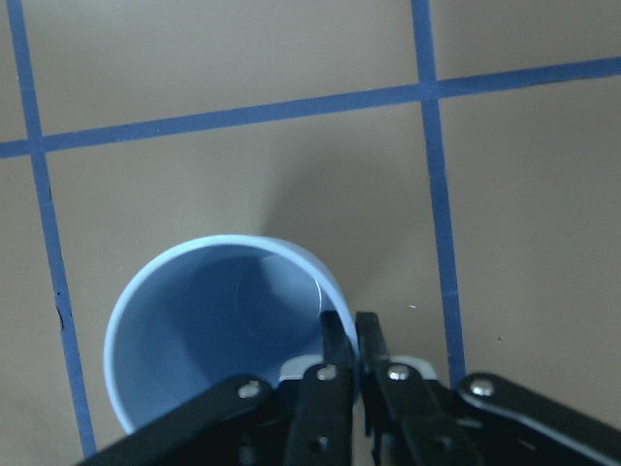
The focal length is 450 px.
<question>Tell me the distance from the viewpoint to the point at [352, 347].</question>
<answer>Approximately 14.4 centimetres</answer>
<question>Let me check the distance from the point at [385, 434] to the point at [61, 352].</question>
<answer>Approximately 26.2 centimetres</answer>
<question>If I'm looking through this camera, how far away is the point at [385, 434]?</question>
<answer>Approximately 10.5 centimetres</answer>
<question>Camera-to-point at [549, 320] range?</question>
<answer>Approximately 26.2 centimetres</answer>
